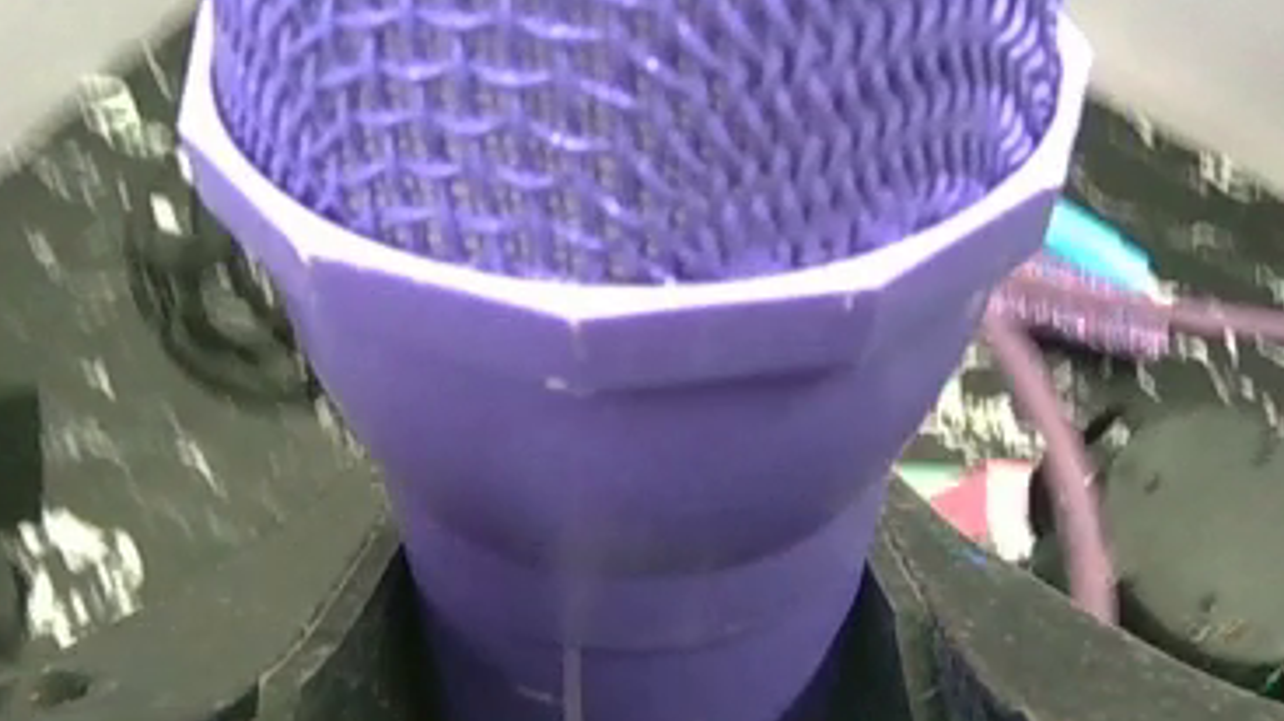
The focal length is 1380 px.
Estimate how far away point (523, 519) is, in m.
0.080
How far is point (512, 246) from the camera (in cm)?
6.6
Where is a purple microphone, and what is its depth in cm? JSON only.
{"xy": [635, 78], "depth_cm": 6.1}
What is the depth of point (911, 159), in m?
0.068
